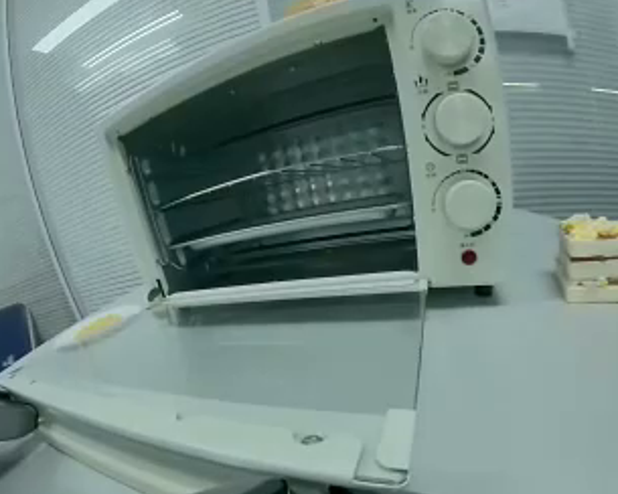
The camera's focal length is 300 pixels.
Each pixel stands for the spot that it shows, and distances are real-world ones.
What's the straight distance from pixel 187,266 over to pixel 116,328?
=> 5.4 inches
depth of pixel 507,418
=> 4.6 inches
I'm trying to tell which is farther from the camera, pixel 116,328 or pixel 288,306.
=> Pixel 116,328
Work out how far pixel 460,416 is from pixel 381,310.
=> 5.7 inches
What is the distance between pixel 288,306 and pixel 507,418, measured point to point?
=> 9.4 inches
